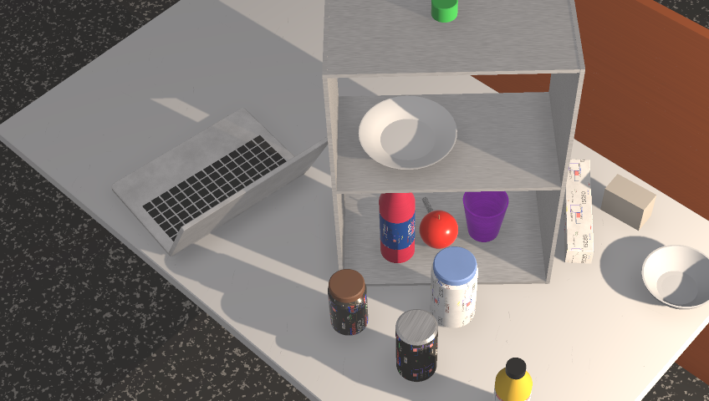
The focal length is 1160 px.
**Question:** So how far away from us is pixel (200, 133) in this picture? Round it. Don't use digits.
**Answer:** two hundred twenty-one centimetres

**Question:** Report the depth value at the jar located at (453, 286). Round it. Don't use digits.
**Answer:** one hundred eighty-four centimetres

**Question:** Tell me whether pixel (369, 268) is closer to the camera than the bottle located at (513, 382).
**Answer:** no

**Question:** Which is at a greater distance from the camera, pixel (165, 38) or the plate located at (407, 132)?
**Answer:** pixel (165, 38)

